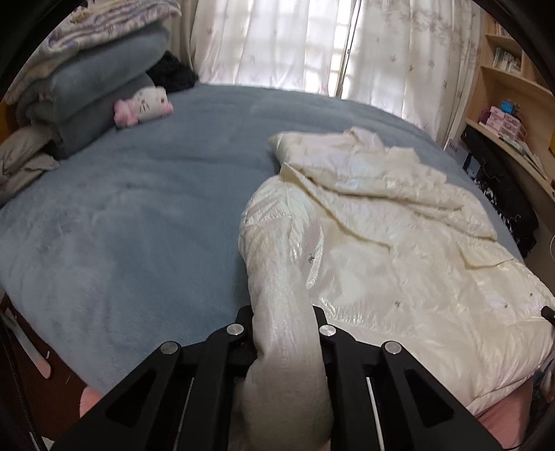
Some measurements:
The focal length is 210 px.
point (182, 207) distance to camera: 29.3 cm
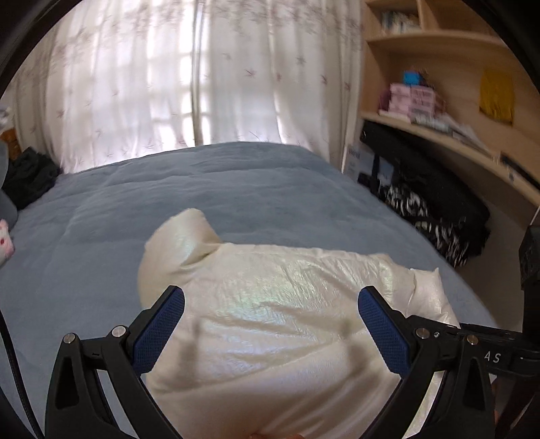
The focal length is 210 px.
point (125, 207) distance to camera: 48.2 cm
